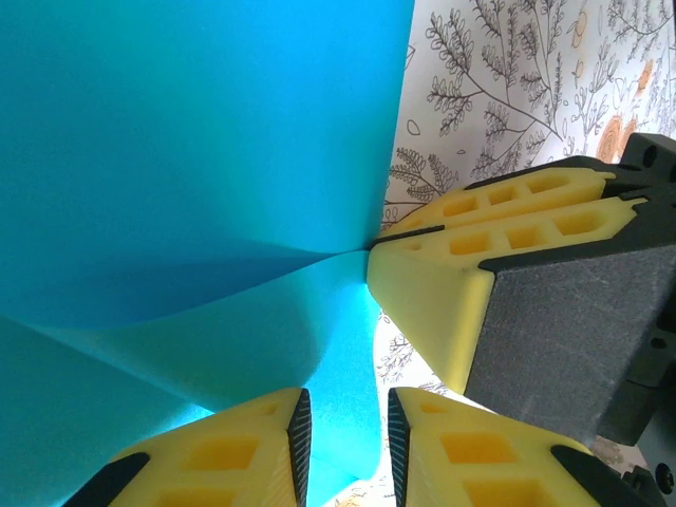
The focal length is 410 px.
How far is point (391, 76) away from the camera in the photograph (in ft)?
0.339

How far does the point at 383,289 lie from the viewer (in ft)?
0.372

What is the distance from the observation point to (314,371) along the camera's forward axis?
11.7cm

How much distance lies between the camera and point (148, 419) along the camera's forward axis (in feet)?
0.285

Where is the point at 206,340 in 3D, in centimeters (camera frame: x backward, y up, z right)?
(-8.9, -1.9, -2.9)

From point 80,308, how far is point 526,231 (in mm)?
94

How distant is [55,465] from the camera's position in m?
0.077

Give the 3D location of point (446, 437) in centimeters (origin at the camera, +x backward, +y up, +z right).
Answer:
(-6.8, -3.0, 1.7)

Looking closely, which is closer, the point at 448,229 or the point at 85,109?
the point at 85,109

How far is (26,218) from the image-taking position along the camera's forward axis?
63 mm

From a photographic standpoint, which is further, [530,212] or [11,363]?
[530,212]

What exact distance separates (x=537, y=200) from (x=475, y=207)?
0.056 feet

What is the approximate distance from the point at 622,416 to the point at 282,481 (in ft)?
0.284

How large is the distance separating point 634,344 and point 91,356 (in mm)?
109

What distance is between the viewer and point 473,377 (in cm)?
9.8

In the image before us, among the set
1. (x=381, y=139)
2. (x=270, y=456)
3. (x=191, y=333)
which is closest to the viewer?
(x=270, y=456)

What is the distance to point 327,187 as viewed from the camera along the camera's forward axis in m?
0.101

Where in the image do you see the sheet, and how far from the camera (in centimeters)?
[190,137], 7.5 centimeters
